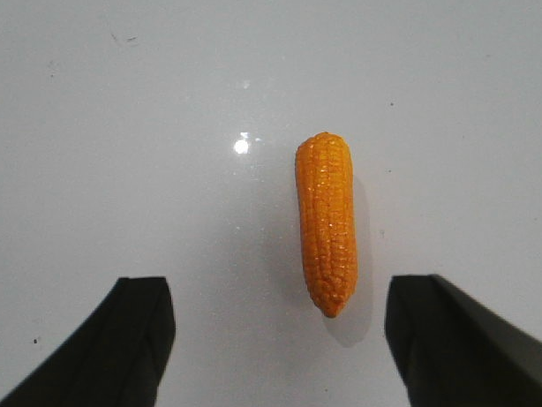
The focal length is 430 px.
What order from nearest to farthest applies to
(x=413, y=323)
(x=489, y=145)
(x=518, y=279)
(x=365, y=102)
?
(x=413, y=323), (x=518, y=279), (x=489, y=145), (x=365, y=102)

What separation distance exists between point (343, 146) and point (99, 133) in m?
0.240

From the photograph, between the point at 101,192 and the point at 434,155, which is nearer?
the point at 434,155

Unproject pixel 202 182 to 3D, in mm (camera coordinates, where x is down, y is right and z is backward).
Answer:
(-19, -60, -380)

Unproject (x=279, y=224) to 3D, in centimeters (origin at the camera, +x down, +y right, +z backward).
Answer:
(1.7, 0.7, -35.4)

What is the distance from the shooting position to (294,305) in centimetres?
32.8

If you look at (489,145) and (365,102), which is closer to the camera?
(489,145)

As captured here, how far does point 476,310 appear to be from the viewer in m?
0.091

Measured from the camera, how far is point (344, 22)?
1.386 ft

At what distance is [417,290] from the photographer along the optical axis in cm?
10.4

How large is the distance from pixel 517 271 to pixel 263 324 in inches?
7.28

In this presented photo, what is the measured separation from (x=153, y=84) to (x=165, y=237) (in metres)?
0.165

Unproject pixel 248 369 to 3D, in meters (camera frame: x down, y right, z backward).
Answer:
(0.119, -0.016, -0.316)

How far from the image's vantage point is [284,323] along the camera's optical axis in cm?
32.4

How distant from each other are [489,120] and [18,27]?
508mm

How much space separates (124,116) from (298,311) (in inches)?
9.86

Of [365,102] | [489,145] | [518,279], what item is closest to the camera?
[518,279]

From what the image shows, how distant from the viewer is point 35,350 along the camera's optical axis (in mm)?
348

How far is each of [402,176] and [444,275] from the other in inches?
3.34

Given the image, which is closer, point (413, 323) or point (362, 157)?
point (413, 323)

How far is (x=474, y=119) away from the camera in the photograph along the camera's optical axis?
36.1 cm

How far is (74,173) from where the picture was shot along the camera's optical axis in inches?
15.92

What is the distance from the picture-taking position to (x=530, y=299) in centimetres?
30.4
